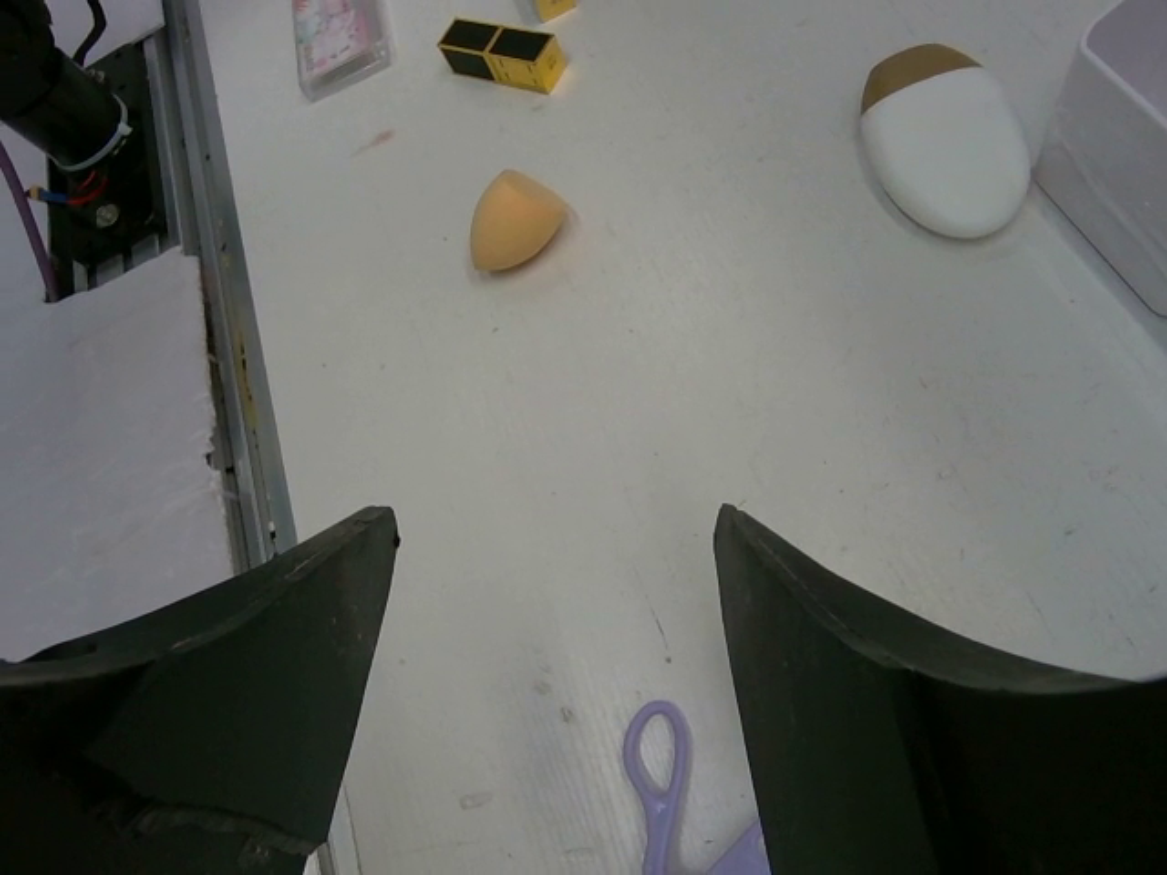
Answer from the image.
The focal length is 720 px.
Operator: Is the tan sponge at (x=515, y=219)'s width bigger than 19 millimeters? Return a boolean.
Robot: True
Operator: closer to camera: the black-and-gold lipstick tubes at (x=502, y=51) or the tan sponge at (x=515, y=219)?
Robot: tan sponge
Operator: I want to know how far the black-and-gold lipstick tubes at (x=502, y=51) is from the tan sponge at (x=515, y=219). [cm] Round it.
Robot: 13
